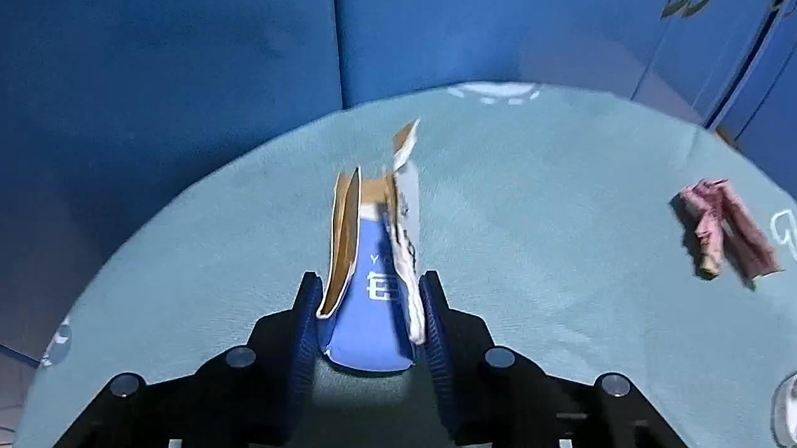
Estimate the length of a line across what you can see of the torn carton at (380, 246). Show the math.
Physical span ≈ 2.8 cm
Edges: (331, 248), (417, 245)
Span in the image = √((417 − 331)² + (248 − 245)²) = 86 px
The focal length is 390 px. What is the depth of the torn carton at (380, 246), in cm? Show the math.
Depth = focal length × physical span / span in the image = 390 × 2.8 / 86 = 12.7 cm
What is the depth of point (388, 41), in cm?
19.3
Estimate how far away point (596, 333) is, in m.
0.129
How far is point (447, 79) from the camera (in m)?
0.232
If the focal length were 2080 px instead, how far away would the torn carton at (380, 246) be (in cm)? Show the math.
Depth = focal length × physical span / span in the image = 2080 × 2.8 / 86 = 67.7 cm
